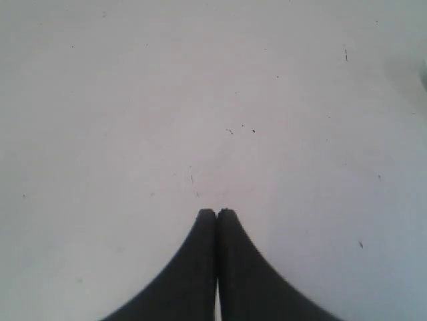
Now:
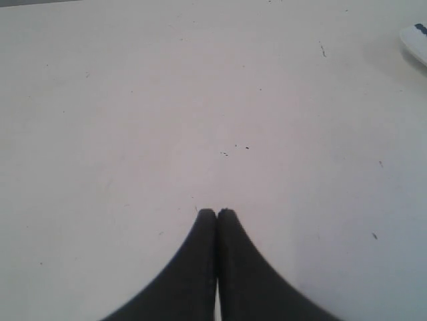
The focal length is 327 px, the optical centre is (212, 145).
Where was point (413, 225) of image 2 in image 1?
[398, 242]
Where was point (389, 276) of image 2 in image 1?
[367, 285]
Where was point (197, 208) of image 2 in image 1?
[192, 178]
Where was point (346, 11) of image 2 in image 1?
[375, 22]
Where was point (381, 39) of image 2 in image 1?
[403, 58]
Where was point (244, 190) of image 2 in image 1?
[242, 171]
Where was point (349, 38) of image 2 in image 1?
[372, 49]
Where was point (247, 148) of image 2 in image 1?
[252, 131]
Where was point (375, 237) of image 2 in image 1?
[361, 245]
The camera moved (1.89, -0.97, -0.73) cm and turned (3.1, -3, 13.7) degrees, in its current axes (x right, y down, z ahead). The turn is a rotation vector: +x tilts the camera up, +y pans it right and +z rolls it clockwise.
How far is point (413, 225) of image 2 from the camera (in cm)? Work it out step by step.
In image 1: (398, 242)
Lens distortion: small
With the camera's turn undone = (398, 242) rotated by (-3.1, 3, -13.7) degrees = (445, 213)
Parallax in x = 445 − 413 = 32 px
Pixels from centre = 445 − 212 = 233 px
Depth = (focal length × move right − pixels from centre × move ahead) / parallax = (327 × 1.89 − 233 × (-0.73)) / 32 = (618.03 − (-170.09)) / 32 = 788.12 / 32 = 24.6 cm
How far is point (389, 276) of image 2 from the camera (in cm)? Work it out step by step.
In image 1: (367, 285)
Lens distortion: small
With the camera's turn undone = (367, 285) rotated by (-3.1, 3, -13.7) degrees = (425, 265)
Parallax in x = 425 − 389 = 36 px
Pixels from centre = 425 − 212 = 213 px
Depth = (focal length × move right − pixels from centre × move ahead) / parallax = (327 × 1.89 − 213 × (-0.73)) / 36 = (618.03 − (-155.49)) / 36 = 773.52 / 36 = 21.5 cm
